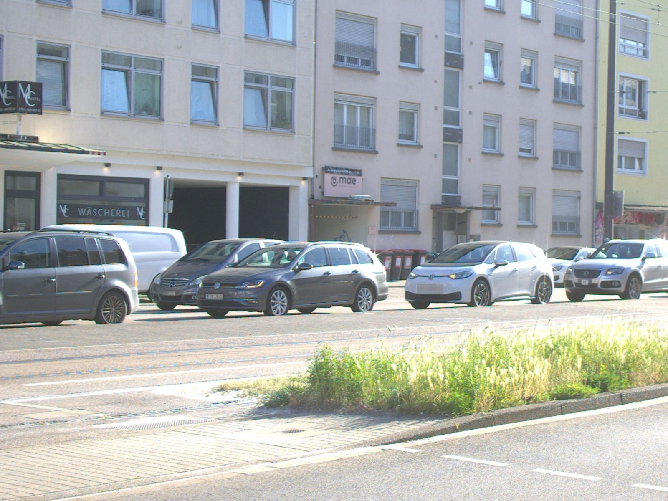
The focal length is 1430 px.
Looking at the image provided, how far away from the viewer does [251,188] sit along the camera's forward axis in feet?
147

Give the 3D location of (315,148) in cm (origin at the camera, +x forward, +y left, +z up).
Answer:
(4612, 58, 325)

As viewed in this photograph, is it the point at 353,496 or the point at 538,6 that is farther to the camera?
the point at 538,6

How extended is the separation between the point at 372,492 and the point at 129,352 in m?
9.78

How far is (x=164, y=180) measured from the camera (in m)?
41.8

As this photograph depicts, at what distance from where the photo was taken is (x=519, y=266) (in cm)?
3246

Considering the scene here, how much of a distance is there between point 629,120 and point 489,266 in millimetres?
33076

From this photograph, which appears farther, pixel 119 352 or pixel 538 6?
pixel 538 6

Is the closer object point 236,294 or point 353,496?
point 353,496

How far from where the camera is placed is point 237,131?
43.3 metres

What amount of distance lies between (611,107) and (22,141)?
109 feet

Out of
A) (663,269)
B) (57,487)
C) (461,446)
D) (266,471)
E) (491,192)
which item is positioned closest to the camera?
(57,487)

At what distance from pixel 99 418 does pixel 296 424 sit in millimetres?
1644

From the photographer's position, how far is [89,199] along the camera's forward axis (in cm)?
3986

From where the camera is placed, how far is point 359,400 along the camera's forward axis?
37.3ft

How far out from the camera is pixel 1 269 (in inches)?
863

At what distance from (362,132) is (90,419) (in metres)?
38.3

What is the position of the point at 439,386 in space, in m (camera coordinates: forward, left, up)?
(11.15, -0.82, -1.05)

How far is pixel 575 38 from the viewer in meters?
59.2

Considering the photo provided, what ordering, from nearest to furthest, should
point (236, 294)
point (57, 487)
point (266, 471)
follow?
point (57, 487), point (266, 471), point (236, 294)

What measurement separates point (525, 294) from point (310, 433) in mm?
22927

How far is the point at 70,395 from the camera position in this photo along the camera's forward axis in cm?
1278

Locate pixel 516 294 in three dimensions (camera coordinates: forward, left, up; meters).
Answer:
(32.38, -4.14, -0.99)
